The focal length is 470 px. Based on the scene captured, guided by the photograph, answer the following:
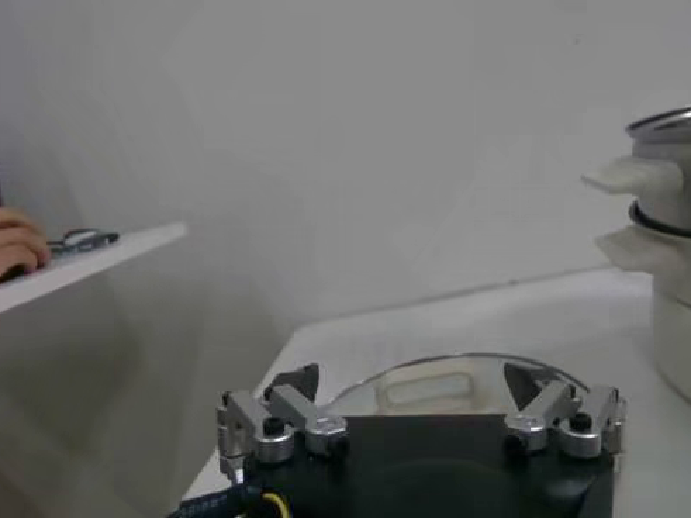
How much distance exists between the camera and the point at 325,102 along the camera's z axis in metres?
0.682

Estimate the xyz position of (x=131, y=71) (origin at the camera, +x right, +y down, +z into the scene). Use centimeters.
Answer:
(-32.0, -28.2, 72.8)

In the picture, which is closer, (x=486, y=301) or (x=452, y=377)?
(x=452, y=377)

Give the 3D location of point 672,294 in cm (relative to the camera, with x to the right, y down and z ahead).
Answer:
(24.8, 2.7, 33.0)

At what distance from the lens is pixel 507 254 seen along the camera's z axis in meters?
0.689

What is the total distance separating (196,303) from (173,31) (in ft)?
1.375

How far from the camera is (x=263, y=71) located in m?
0.688

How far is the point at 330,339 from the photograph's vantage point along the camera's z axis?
2.214 feet

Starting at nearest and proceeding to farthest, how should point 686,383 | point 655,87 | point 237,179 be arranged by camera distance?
point 686,383 → point 655,87 → point 237,179

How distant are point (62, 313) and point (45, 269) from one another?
1.490 feet

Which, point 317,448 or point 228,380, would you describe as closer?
point 317,448

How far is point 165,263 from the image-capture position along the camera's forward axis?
31.48 inches

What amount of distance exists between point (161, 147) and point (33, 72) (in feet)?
0.744

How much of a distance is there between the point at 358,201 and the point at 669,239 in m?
0.460

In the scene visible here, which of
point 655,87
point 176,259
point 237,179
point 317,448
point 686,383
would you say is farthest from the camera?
point 176,259

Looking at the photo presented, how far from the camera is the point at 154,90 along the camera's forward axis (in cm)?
72.8

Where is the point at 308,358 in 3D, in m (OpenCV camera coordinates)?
(-0.048, 0.134, 0.633)

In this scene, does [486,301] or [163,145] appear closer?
[486,301]

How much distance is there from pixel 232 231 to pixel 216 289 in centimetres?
10.6

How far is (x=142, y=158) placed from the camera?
2.493ft

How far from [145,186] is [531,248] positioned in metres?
0.613

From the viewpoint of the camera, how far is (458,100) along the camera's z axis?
64.5 centimetres

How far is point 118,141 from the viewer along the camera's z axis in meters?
0.761
